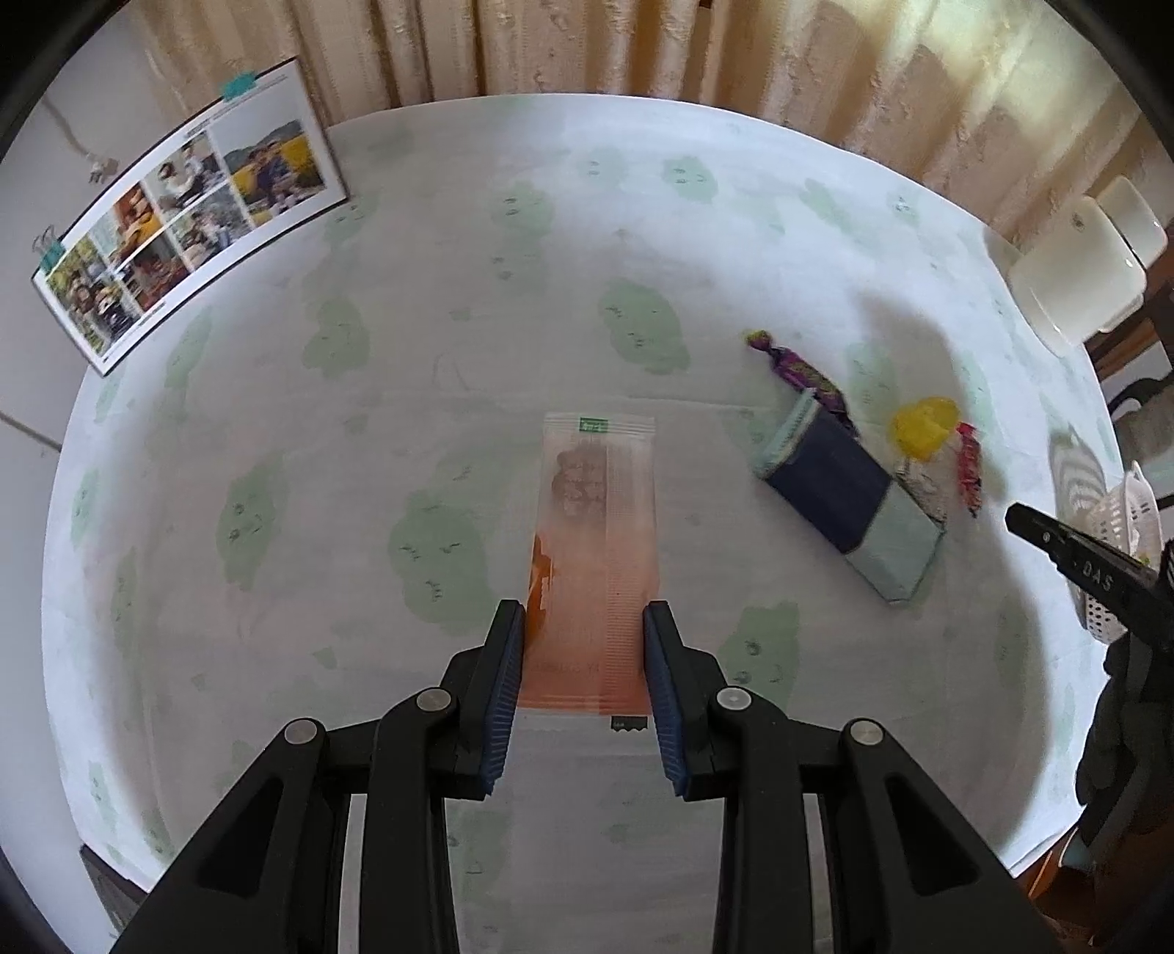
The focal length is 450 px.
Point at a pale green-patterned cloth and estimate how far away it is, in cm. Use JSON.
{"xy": [295, 498], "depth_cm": 20.6}
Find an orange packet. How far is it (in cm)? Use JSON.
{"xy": [593, 564], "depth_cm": 12.8}
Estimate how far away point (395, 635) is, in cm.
19.1
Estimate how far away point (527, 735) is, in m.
0.182
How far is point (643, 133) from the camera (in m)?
0.286
